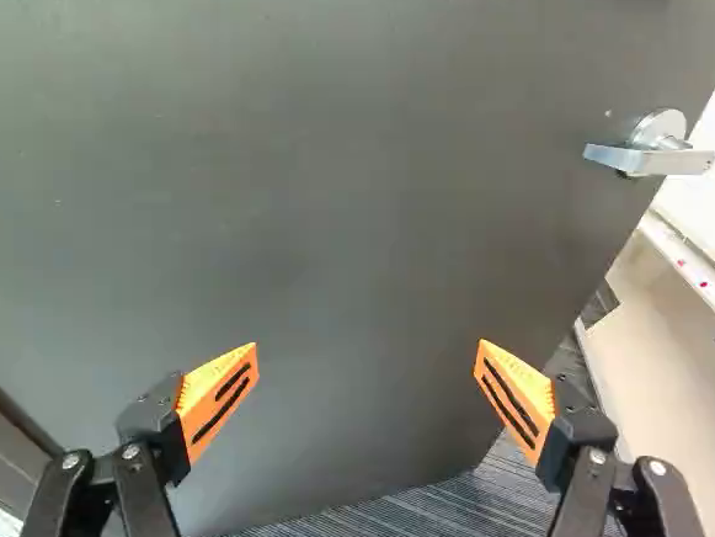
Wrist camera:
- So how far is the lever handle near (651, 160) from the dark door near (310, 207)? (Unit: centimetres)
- 37.6 centimetres
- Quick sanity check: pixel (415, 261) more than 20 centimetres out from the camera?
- yes
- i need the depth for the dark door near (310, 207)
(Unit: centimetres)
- 31.4 centimetres
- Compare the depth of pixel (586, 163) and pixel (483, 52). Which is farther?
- pixel (586, 163)
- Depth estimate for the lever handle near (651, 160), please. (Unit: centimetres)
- 31.7 centimetres
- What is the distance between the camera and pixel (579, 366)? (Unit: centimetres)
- 126.9 centimetres
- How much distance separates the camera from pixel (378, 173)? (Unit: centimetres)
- 31.1 centimetres
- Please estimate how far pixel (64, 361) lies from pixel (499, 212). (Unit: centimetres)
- 56.6 centimetres
